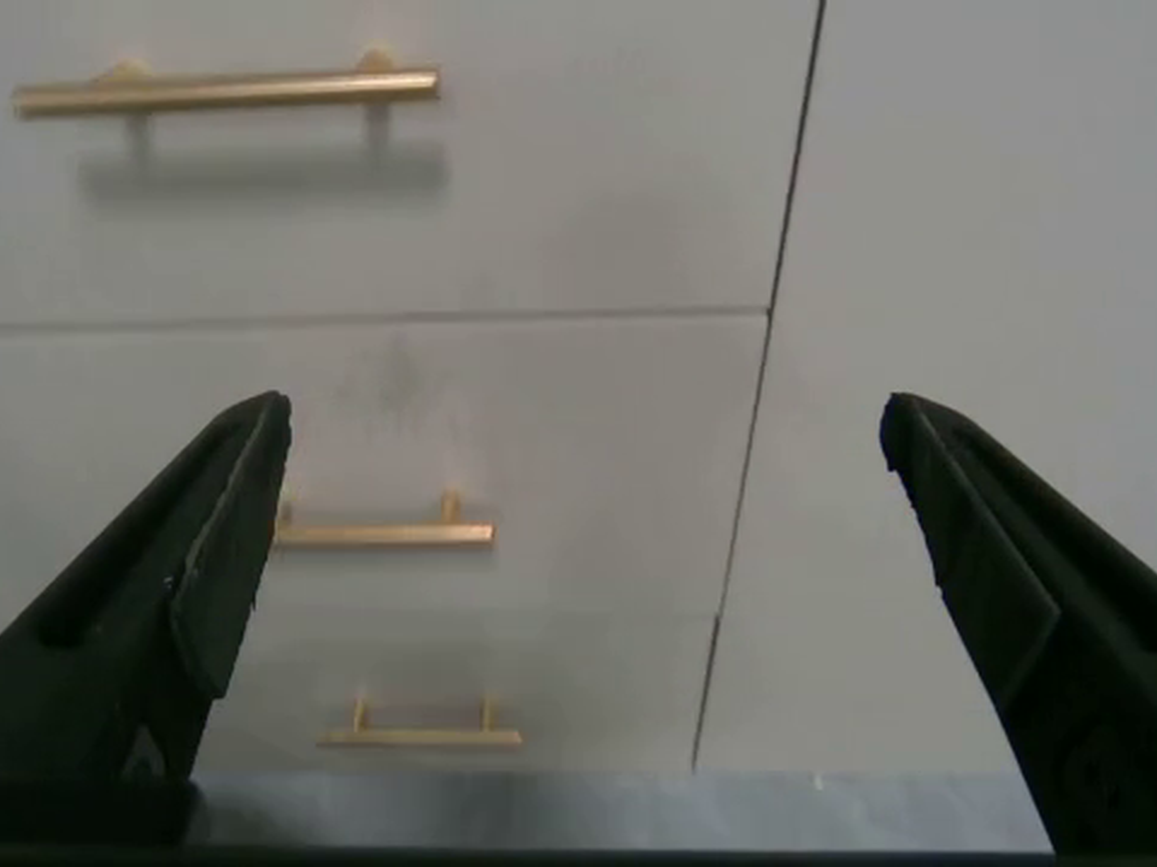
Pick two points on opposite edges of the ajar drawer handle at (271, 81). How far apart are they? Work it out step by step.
Physical size ≈ 15.4 cm
Endpoints: (12, 94), (438, 74)
Size in the image = √((438 − 12)² + (94 − 74)²) = 426 px
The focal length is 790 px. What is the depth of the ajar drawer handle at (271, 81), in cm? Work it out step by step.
Distance from the camera = focal length × physical size / size in the image = 790 × 15.4 / 426 = 28.6 cm
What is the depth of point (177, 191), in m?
0.33
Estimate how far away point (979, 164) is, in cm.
33.6
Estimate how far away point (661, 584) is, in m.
0.54
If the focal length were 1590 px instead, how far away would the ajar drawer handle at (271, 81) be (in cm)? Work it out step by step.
Distance from the camera = focal length × physical size / size in the image = 1590 × 15.4 / 426 = 57.5 cm
